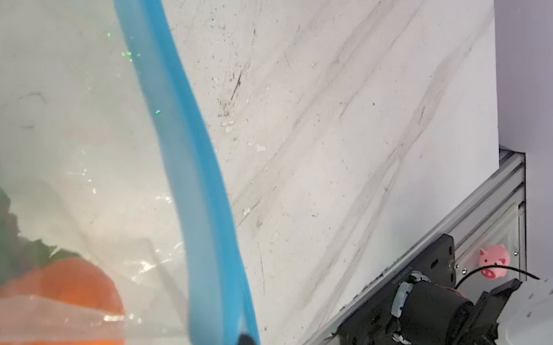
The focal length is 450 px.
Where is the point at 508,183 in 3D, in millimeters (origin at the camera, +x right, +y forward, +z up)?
(324, 695, -9)

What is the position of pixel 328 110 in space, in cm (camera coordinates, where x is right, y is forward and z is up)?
(4.3, 40.3, 5.3)

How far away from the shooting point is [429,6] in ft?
1.57

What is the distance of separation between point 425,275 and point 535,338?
0.575 ft

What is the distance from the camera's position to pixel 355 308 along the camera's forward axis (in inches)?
19.35

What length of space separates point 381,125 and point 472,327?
0.627 feet

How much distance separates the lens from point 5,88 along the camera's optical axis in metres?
0.22

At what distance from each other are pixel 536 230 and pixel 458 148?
0.28 m

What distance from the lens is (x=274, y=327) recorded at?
1.338 feet

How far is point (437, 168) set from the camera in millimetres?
549

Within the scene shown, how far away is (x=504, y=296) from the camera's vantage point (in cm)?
45.7

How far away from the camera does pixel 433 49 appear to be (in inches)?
19.67

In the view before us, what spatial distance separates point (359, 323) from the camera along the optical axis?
485 millimetres

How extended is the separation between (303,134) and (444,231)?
285 mm

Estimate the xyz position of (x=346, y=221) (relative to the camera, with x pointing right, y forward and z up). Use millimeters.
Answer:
(62, 450, -40)

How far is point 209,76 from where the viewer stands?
310 mm
